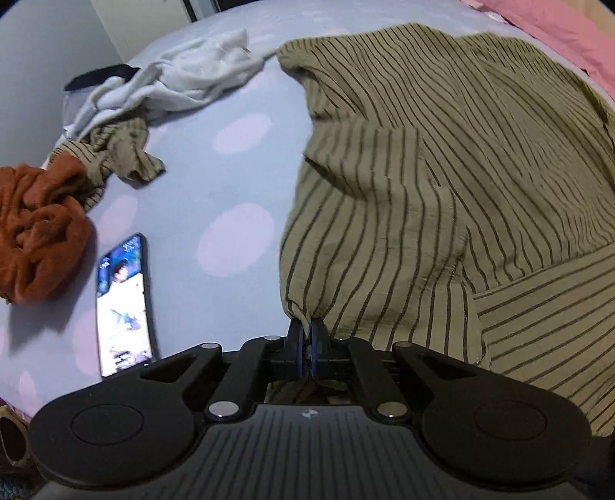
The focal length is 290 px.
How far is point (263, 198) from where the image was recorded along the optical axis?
0.257 m

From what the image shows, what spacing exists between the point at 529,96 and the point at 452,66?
120mm

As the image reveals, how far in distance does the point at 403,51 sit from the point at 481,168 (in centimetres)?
27.2

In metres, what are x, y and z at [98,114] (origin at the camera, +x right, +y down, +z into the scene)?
(-0.371, -0.253, 0.354)

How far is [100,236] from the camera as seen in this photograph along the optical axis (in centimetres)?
28.4

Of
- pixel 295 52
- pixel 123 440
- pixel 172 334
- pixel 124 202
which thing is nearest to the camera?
pixel 123 440

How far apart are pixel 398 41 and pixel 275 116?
10.37 inches

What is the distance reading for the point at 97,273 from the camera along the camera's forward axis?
249 millimetres

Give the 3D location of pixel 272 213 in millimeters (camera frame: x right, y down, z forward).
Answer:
(-33, -40, 247)

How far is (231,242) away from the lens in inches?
9.48

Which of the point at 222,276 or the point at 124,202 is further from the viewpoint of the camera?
the point at 124,202

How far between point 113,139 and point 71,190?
0.314 ft

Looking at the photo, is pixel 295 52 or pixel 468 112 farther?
pixel 295 52

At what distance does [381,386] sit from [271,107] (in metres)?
0.355

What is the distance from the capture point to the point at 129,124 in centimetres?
36.1

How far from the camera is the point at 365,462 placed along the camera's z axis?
46 millimetres

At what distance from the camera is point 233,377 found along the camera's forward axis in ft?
0.249

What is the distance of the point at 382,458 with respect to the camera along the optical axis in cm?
4.7

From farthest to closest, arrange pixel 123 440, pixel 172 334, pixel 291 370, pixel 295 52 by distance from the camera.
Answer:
1. pixel 295 52
2. pixel 172 334
3. pixel 291 370
4. pixel 123 440

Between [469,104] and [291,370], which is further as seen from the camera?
[469,104]

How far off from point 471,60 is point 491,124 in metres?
0.156

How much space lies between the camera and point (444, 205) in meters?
0.189

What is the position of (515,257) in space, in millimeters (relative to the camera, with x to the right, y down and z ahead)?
(155, -2, 177)
